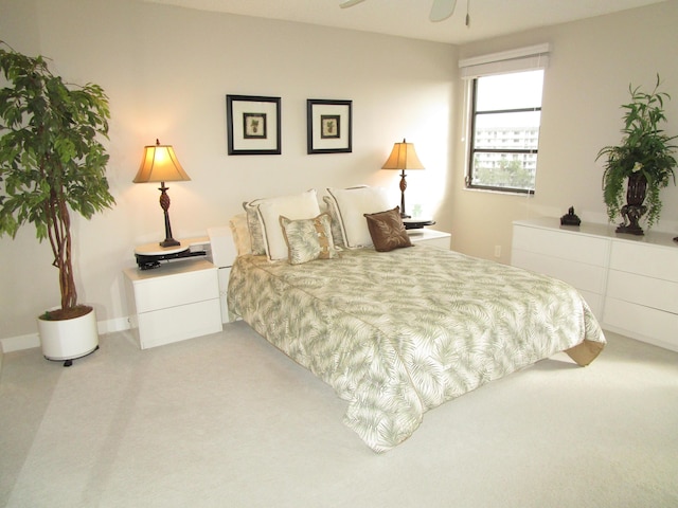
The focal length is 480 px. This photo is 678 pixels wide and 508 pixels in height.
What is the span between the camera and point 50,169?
3.00 m

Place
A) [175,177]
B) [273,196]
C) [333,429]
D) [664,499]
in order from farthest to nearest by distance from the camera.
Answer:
[273,196]
[175,177]
[333,429]
[664,499]

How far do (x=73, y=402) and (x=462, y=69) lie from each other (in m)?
4.79

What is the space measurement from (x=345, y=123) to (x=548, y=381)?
298 centimetres

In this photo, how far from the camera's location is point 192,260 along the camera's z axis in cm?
394

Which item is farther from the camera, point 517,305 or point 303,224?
point 303,224

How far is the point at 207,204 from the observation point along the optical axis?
163 inches

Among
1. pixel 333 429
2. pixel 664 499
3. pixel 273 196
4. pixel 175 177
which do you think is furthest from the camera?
pixel 273 196

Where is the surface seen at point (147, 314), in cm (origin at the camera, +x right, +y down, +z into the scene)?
(-139, 44, 348)

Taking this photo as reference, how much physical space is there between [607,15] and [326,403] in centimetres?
387

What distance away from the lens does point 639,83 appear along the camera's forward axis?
388 centimetres

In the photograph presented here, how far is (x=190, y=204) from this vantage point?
4055 mm

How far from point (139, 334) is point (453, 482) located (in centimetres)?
243

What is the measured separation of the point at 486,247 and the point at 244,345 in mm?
3047

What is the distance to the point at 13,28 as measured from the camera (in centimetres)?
322

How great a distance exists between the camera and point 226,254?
154 inches

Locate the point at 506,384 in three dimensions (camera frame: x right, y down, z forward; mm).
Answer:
(1035, 806, 2957)

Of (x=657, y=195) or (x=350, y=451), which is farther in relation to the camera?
(x=657, y=195)

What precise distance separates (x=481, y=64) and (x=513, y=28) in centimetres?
56

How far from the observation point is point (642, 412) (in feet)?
8.64

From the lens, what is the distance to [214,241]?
3.86 metres

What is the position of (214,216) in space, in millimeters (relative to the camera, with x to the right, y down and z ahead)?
(-1087, -328, 4191)
